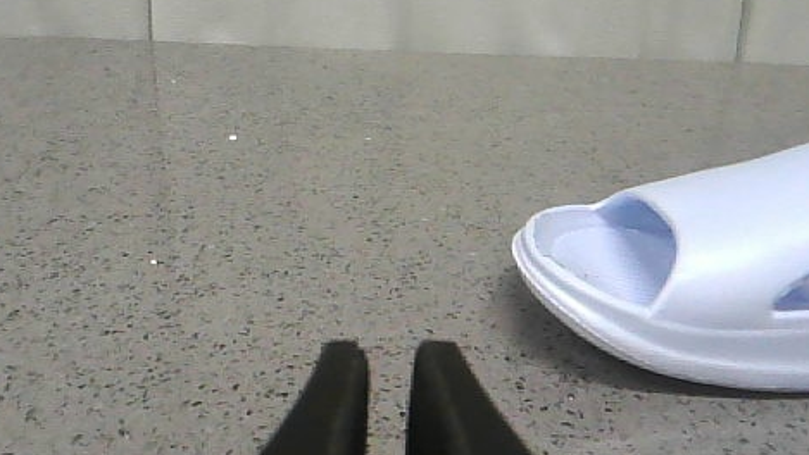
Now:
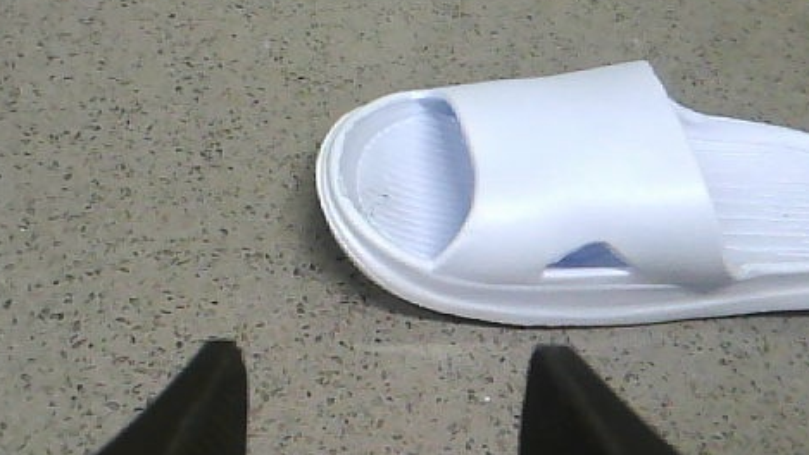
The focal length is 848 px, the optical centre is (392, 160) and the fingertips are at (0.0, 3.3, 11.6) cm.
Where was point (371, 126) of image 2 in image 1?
[558, 224]
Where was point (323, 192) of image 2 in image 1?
[522, 260]
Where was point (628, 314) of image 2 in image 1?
out of view
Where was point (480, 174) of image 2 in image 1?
[680, 235]
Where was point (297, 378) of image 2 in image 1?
[529, 440]
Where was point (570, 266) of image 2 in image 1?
[800, 306]
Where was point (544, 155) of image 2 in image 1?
[742, 207]
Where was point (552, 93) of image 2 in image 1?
[744, 173]
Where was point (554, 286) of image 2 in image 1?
[789, 331]
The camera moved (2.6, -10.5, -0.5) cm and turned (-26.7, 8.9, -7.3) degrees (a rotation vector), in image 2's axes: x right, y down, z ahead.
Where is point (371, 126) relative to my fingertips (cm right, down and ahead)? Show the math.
Same point in image 1: (558, 224)
Lens distortion: small
Without the rotation = (558, 224) rotated by (26.7, -8.9, 7.3) degrees = (446, -172)
Shift in y = -172 − 126 = -298 px
Pixels from centre = -172 − 160 = -332 px
Depth = (focal length × move down − pixels from centre × move ahead) ÷ shift = (848 × (-10.5) − (-332) × (-0.5)) ÷ (-298) = (-8904 − 166) ÷ (-298) = -9070 ÷ (-298) = 30.4 cm
Right of the camera = (x − centre x) × depth ÷ focal length = (371 − 392) × 30.4 ÷ 848 = -0.8 cm
Down from the camera = (y − centre y) × depth ÷ focal length = (126 − 160) × 30.4 ÷ 848 = -1.2 cm
From the fingertips = (right, down, depth) − fingertips = (-0.8, -1.2, 30.4) − (0.0, 3.3, 11.6) = (-0.8, -4.5, 18.8) cm
Is that point where the fingertips would close? no
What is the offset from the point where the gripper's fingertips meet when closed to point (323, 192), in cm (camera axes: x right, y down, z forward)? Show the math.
Same point in image 1: (522, 260)
Lens distortion: small
Without the rotation = (522, 260) rotated by (26.7, -8.9, 7.3) degrees = (403, -139)
Shift in y = -139 − 192 = -331 px
Pixels from centre = -139 − 160 = -299 px
Depth = (focal length × move down − pixels from centre × move ahead) ÷ shift = (848 × (-10.5) − (-299) × (-0.5)) ÷ (-331) = (-8904 − 149.5) ÷ (-331) = -9053.5 ÷ (-331) = 27.4 cm
Right of the camera = (x − centre x) × depth ÷ focal length = (323 − 392) × 27.4 ÷ 848 = -2.2 cm
Down from the camera = (y − centre y) × depth ÷ focal length = (192 − 160) × 27.4 ÷ 848 = 1.0 cm
From the fingertips = (right, down, depth) − fingertips = (-2.2, 1.0, 27.4) − (0.0, 3.3, 11.6) = (-2.2, -2.3, 15.8) cm
Is that point where the fingertips would close? no
